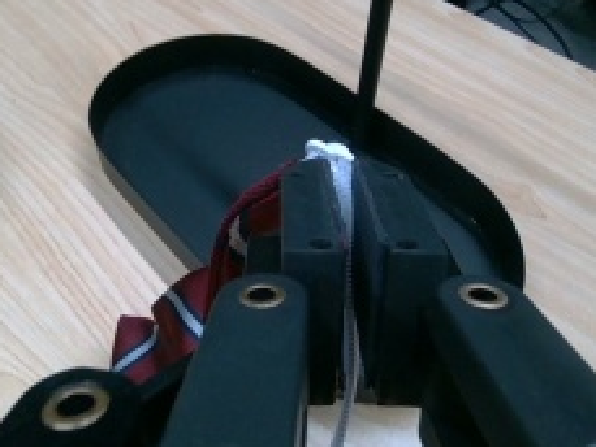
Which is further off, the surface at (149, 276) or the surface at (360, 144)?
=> the surface at (360, 144)
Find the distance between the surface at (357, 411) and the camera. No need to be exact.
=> approximately 11 in
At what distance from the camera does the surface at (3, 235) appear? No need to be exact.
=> approximately 13 in
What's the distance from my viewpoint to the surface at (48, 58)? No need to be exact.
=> approximately 17 in
